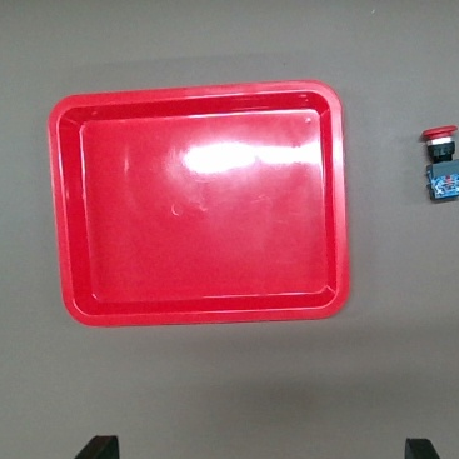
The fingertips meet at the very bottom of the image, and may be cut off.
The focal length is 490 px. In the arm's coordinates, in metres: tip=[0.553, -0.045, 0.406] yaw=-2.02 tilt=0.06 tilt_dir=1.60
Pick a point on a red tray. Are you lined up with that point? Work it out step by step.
Red tray: pixel (199, 196)
Where the gripper would land: (304, 278)
Gap right in the picture ≈ -0.122 m
Gap up in the picture ≈ 0.097 m
Picture right, in the arm's axes = (cos(yaw), sin(yaw)) = (cos(-2.02), sin(-2.02)) = (-0.434, -0.901)
Picture up, in the arm's axes = (-sin(yaw), cos(yaw)) = (0.901, -0.434)
Move = gap right · picture right + gap up · picture up = -0.122 · (-0.434, -0.901) + 0.097 · (0.901, -0.434) = (0.140, 0.068) m
New position = tip + move = (0.553, -0.045) + (0.140, 0.068) = (0.693, 0.023) m
Length of the move = √(0.140² + 0.068²) = 0.156 m
Lined up (within 0.02 m)? 0.156 ≥ 0.02, so no
